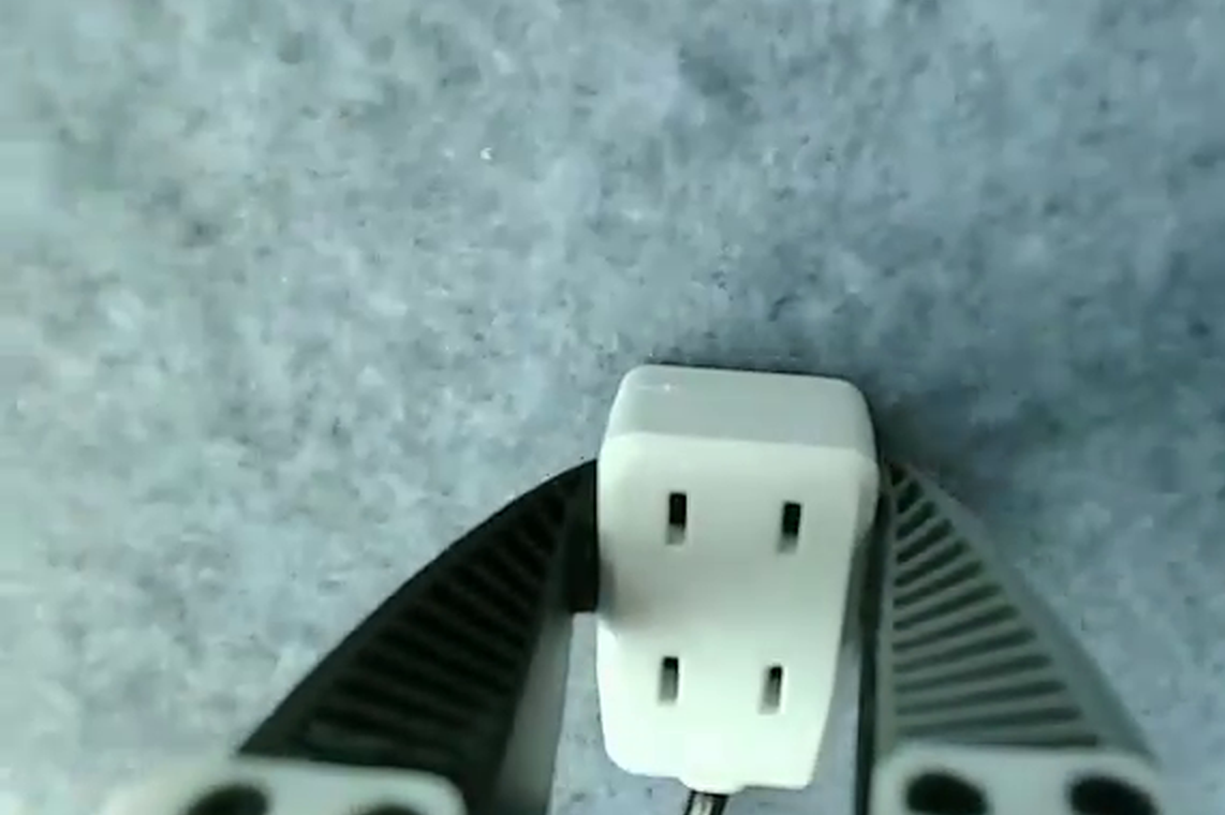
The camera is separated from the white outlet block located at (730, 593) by 11.1 centimeters.
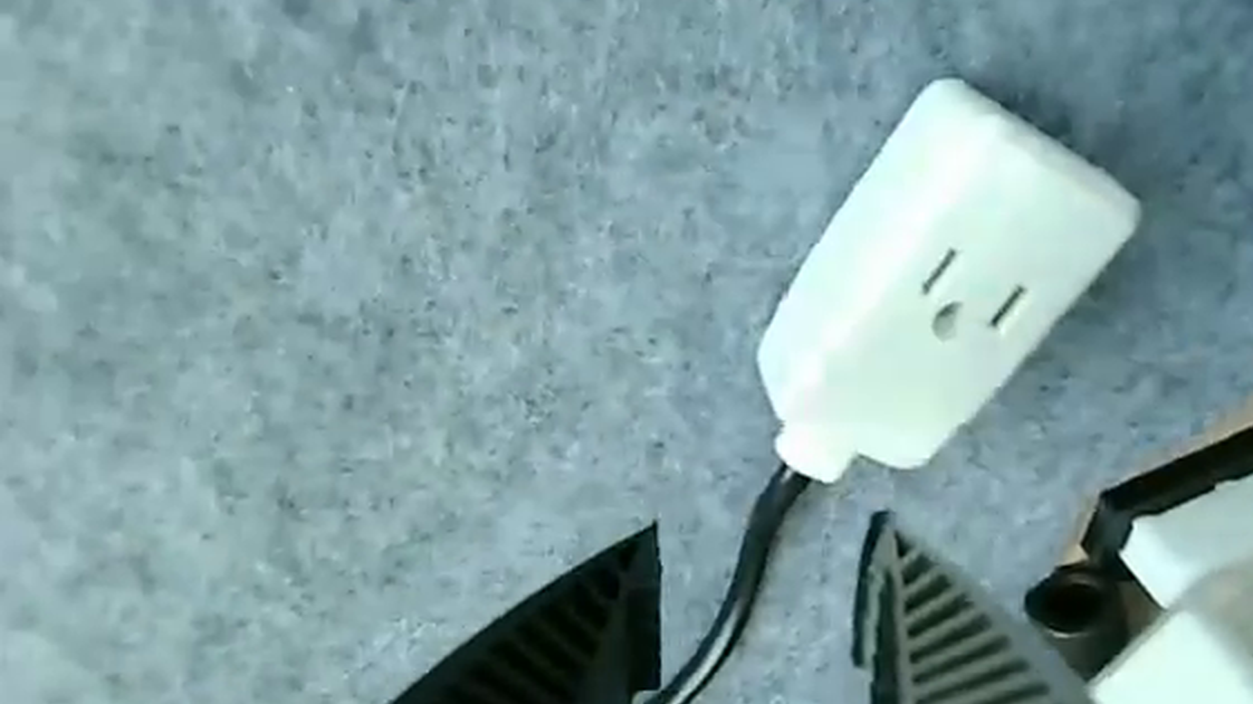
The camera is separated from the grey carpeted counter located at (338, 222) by 13.3 centimeters.
